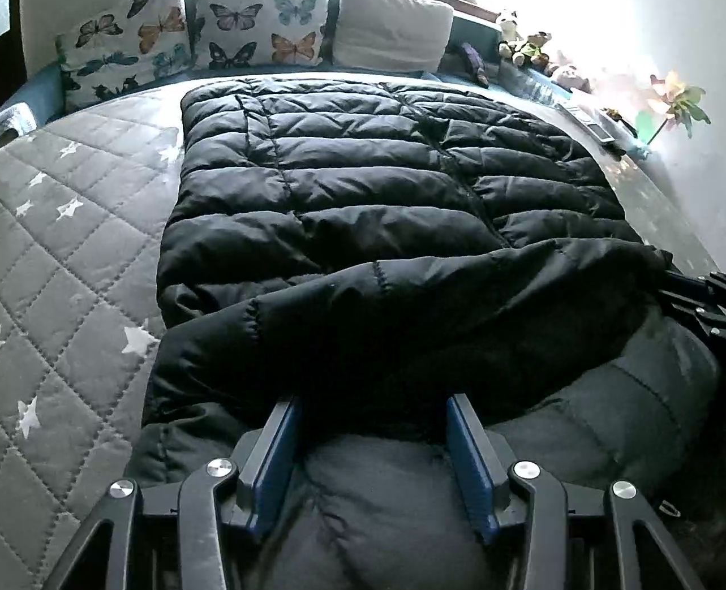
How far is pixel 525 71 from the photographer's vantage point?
74.38 inches

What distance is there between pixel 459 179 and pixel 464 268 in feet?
0.585

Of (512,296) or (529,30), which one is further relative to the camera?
(529,30)

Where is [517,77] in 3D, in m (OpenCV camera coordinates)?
(1.072, -1.552, 1.957)

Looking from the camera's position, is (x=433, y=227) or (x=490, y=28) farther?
(x=490, y=28)

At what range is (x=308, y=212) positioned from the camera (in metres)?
0.197

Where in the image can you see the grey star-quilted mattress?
(34, 281)

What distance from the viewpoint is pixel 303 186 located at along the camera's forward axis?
8.23 inches

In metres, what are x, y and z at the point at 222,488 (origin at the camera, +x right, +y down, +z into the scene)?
(-0.034, 0.045, 0.069)

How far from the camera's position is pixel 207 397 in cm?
11.4

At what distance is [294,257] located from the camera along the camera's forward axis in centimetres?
17.7

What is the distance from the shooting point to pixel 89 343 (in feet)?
0.527

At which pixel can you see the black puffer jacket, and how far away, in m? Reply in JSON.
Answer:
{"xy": [373, 180], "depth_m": 0.226}

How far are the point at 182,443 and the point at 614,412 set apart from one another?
0.181 m

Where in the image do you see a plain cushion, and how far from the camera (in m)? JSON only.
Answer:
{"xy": [392, 26], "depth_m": 1.587}

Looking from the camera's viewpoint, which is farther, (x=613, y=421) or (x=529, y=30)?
(x=529, y=30)

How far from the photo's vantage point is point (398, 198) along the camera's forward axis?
0.224 meters

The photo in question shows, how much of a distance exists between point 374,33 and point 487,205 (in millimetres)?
1933

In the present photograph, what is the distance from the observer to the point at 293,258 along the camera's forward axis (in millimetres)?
176

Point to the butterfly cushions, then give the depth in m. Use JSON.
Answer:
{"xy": [259, 21], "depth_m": 1.302}

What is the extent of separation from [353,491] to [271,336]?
0.189 ft
